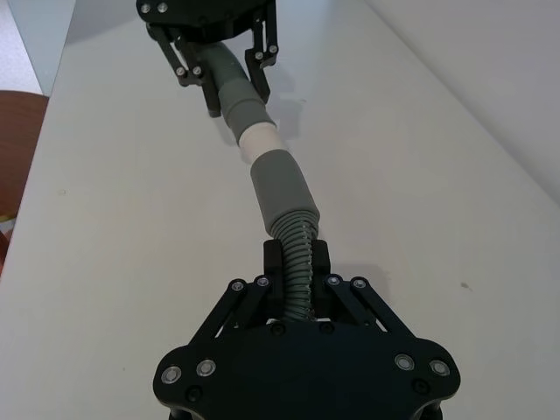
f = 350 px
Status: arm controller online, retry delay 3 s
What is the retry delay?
The retry delay is 3 s.
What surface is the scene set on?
It is a plain, pale, smooth surface with a few small marks.
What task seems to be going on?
Two grippers seem to be joining or separating a hose and a tube.
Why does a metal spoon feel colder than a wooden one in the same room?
Metal conducts heat away from your hand faster than wood does.
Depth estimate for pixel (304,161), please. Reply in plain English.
Estimated at 0.336 meters.
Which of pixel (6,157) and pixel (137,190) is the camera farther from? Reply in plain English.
My answer is pixel (6,157).
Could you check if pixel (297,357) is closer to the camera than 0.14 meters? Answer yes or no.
Yes
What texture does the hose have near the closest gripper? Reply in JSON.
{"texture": "ribbed"}
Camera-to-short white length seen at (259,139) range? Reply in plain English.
Depth: 0.191 meters.
